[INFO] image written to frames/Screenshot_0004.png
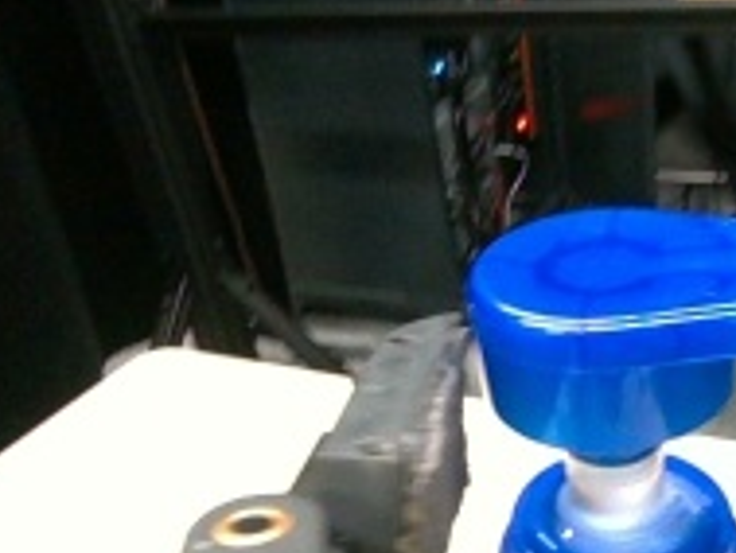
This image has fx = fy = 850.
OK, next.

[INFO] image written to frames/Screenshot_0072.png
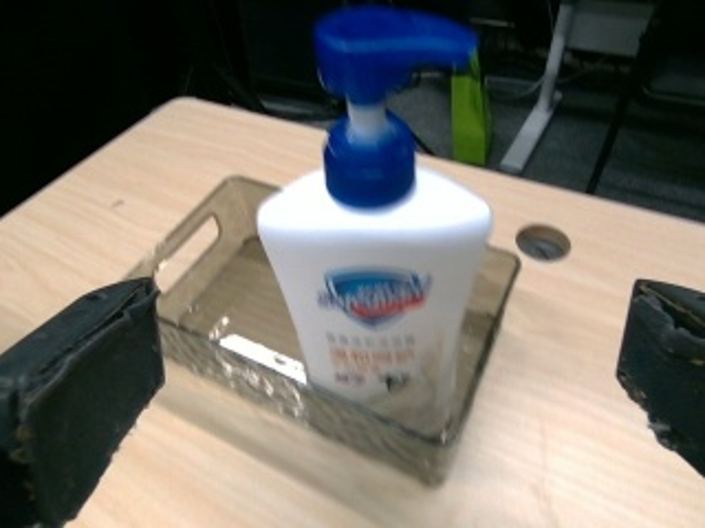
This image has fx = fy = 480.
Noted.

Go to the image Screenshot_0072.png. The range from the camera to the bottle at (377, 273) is twenty centimetres.
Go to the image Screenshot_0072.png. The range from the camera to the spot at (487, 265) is thirty-six centimetres.
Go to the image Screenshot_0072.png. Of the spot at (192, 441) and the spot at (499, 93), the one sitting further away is the spot at (499, 93).
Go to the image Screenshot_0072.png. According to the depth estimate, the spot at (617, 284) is forty-two centimetres from the camera.
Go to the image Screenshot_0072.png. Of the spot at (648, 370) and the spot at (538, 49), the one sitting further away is the spot at (538, 49).
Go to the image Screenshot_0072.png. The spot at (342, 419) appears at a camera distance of thirty centimetres.
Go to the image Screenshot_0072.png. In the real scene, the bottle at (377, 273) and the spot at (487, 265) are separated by eighteen centimetres, point to point.
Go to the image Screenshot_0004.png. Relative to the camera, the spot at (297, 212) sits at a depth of one hundred seventy-seven centimetres.
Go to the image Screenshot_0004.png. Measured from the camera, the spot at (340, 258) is one hundred eighty centimetres away.
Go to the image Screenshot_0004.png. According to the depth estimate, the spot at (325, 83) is one hundred sixty-two centimetres from the camera.
